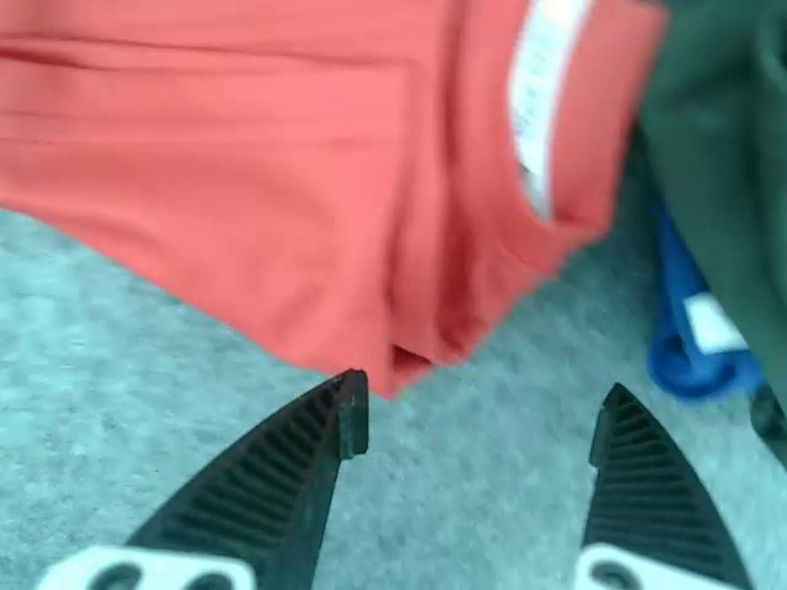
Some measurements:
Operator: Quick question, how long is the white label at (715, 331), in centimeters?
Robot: 1.6 cm
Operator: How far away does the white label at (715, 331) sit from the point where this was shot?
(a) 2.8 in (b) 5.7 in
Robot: b
